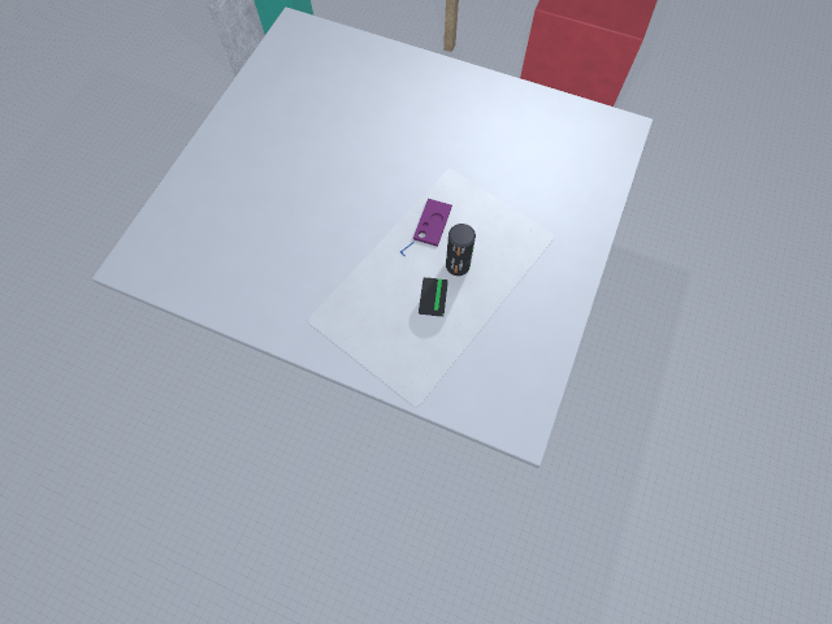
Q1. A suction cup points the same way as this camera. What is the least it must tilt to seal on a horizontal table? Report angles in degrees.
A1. roughly 22°

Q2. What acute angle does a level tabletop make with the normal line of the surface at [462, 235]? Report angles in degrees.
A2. roughly 90°

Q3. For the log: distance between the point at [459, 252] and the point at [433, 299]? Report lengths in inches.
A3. roughly 5.1 inches

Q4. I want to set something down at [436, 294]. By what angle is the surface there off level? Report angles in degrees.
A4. roughly 0°

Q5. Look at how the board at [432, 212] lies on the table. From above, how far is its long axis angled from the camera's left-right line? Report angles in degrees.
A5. roughly 72°

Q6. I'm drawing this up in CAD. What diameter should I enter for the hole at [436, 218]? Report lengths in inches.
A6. roughly 1.1 inches

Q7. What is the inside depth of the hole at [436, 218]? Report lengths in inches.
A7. roughly 0.2 inches

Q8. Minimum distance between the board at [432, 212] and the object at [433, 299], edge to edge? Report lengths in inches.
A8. roughly 3.0 inches

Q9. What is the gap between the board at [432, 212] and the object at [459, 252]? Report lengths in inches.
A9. roughly 1.5 inches

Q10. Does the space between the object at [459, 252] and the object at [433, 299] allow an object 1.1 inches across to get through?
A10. no

